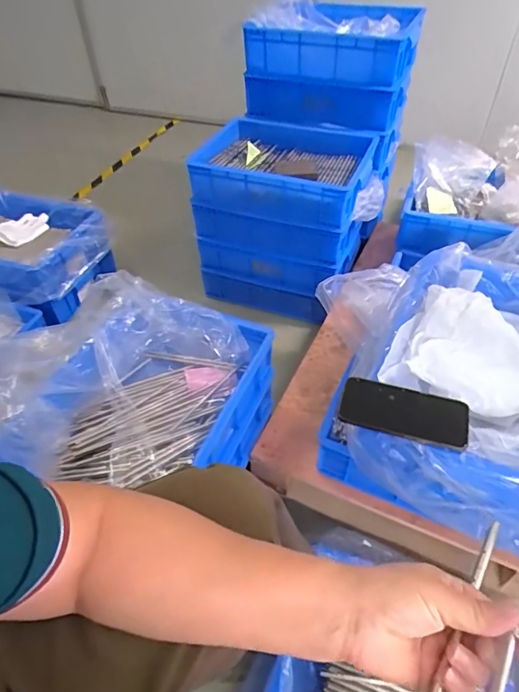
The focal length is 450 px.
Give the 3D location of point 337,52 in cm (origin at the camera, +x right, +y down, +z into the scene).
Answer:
(17.8, -66.4, 102.1)

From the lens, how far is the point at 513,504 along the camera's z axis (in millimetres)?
552

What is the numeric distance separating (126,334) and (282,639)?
1.850ft

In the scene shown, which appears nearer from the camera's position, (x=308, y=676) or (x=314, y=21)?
(x=308, y=676)

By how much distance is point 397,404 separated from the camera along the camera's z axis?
1.973ft

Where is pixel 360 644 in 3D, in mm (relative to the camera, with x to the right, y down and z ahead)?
(68, 200, 305)

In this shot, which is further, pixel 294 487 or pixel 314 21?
pixel 314 21

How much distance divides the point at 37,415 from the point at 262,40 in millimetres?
978

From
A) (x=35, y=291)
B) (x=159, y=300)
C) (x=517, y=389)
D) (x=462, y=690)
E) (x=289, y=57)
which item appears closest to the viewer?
(x=462, y=690)

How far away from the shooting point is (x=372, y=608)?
307mm

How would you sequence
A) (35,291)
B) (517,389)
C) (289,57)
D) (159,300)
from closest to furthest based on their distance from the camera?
(517,389) < (159,300) < (289,57) < (35,291)

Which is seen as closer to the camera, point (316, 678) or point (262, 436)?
point (316, 678)

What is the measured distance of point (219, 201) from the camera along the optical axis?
109.7 centimetres

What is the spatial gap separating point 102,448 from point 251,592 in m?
0.480

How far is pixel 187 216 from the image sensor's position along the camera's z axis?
1.585 metres

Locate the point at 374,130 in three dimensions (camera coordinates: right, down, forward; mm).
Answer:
(283, -531, 1111)

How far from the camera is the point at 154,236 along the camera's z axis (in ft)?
5.361

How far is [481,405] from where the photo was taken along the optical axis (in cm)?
63.0

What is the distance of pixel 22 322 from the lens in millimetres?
1184

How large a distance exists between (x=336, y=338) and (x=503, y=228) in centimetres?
44.3

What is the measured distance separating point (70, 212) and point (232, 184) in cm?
56.1

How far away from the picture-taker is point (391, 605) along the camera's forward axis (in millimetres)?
305

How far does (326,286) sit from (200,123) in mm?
1505
